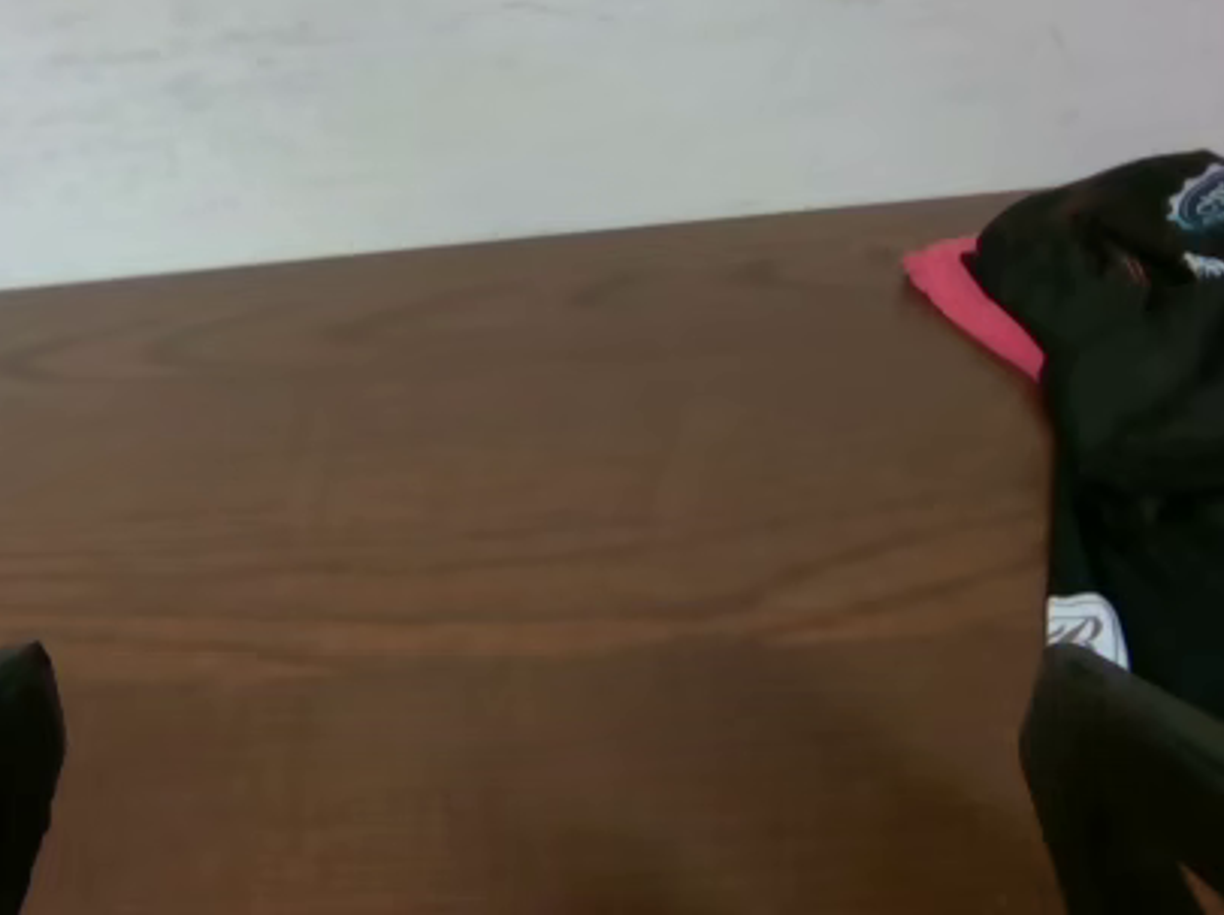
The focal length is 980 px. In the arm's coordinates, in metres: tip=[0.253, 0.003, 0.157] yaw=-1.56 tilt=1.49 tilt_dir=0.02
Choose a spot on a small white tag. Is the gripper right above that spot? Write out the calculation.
Small white tag: pixel (1080, 617)
Spot straight below the gripper: below the image
Error right in the image ≈ 0.144 m
Error up in the image ≈ 0.158 m
Image right, in the arm's axes = (cos(yaw), sin(yaw)) = (cos(-1.56), sin(-1.56)) = (0.011, -1.000)
Image up, in the arm's axes = (-sin(yaw), cos(yaw)) = (1.000, 0.011)
Move = error right * image right + error up * image up = 0.144 * (0.011, -1.000) + 0.158 * (1.000, 0.011) = (0.160, -0.142) m
Target = tip + move = (0.253, 0.003) + (0.160, -0.142) = (0.413, -0.139) m
Distance to move = sqrt(0.160^2 + (-0.142)^2) = 0.214 m
Lined up (within 0.02 m)? 0.214 >= 0.02, so no
